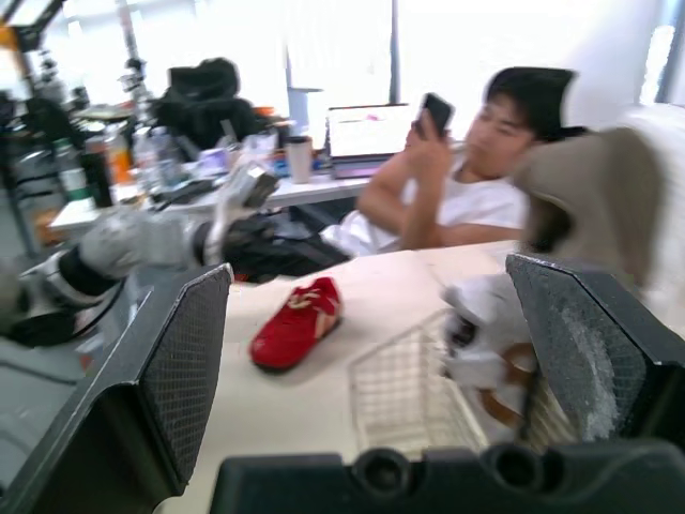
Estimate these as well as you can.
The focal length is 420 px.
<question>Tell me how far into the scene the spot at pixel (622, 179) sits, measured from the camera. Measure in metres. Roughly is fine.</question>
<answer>0.24 metres</answer>
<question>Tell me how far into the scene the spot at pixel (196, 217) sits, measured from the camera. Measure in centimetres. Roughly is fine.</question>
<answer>44 centimetres</answer>
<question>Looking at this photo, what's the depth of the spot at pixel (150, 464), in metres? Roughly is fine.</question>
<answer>0.07 metres</answer>
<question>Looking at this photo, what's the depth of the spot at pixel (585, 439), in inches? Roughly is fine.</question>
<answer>3 inches</answer>
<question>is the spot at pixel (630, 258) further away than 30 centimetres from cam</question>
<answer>nope</answer>
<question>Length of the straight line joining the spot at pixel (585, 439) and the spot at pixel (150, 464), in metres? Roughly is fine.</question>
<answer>0.07 metres</answer>
